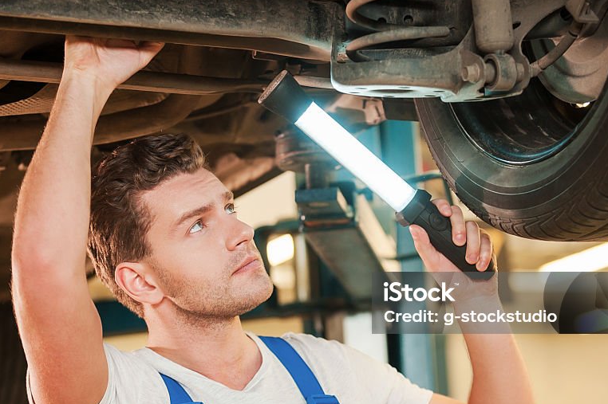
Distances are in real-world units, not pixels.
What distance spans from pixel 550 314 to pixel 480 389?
0.61 metres

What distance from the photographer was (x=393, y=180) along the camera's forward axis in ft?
4.49

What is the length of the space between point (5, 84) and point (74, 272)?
51 cm

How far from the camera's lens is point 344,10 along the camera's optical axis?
129 cm

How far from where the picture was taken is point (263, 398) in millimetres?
1466

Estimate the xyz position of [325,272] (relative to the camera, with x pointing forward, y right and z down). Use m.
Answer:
(3.16, 0.08, 0.26)

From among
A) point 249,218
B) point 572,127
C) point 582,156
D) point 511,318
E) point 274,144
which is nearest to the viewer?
point 582,156

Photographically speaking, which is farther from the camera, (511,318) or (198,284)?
(511,318)

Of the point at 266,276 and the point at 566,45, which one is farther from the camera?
the point at 266,276

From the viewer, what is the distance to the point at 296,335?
1.71 meters

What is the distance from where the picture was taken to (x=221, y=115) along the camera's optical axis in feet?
7.23

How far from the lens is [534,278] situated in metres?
2.32

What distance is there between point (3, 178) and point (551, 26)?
152 cm

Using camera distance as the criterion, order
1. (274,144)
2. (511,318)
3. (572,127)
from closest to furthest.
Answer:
(572,127) → (511,318) → (274,144)

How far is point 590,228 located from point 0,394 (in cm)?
245

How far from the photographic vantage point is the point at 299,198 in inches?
89.4

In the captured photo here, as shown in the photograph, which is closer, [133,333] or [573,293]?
[573,293]

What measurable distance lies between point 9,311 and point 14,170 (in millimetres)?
1050

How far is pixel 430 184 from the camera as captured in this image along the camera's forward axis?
233cm

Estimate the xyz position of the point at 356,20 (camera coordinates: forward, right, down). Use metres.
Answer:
(1.25, 0.07, -0.26)

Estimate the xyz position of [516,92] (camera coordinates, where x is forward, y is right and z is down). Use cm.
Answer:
(119, 29, -15)

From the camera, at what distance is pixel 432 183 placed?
7.62 feet

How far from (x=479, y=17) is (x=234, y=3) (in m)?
0.33
